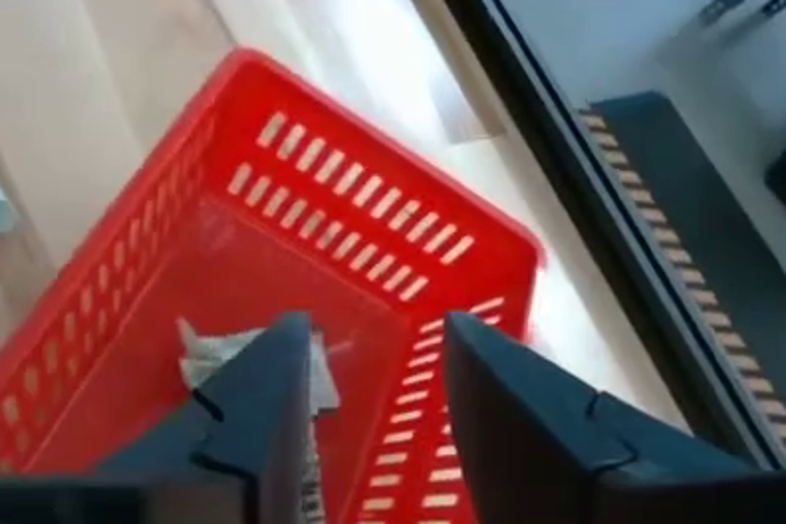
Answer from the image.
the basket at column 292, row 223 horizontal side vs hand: left
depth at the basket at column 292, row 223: 22.0 cm
